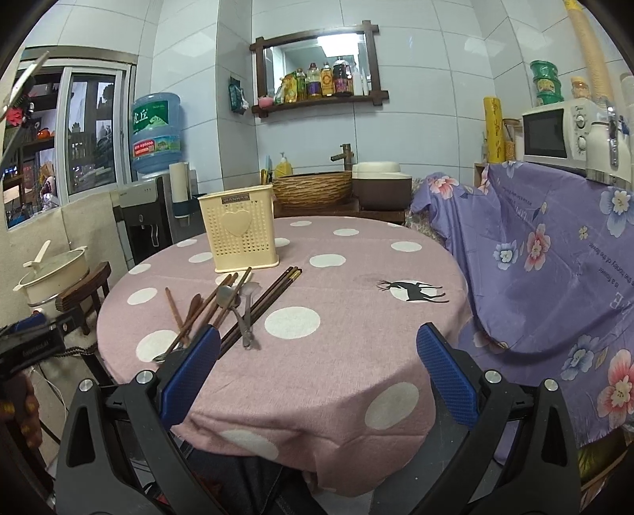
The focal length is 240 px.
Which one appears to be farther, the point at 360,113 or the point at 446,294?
the point at 360,113

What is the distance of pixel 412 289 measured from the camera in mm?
353

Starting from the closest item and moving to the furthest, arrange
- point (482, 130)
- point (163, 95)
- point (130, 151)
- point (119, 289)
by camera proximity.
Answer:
point (119, 289) < point (163, 95) < point (130, 151) < point (482, 130)

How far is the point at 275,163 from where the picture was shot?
1.36m

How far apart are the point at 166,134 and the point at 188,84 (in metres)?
0.34

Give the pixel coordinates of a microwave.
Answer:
(555, 135)

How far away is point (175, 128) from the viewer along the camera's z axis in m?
0.89

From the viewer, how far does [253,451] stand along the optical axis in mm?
177

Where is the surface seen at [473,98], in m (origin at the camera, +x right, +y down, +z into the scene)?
(0.892, -0.902, 0.958)

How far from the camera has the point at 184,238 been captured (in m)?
1.01

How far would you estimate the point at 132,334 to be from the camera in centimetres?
27.0

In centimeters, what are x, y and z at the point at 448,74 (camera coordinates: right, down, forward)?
(74.1, -102.9, 94.2)

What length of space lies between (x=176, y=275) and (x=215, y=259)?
107mm

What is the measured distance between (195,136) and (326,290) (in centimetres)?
107.7

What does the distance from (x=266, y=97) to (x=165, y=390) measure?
1.46 meters

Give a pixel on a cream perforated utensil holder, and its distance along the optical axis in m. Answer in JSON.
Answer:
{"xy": [242, 230], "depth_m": 0.441}

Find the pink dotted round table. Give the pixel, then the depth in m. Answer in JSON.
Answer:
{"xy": [357, 277], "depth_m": 0.404}

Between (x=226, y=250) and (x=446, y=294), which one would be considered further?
(x=226, y=250)

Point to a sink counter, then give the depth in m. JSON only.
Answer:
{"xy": [337, 206], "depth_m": 1.016}

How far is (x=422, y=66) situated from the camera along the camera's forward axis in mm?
962

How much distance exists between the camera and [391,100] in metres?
1.09
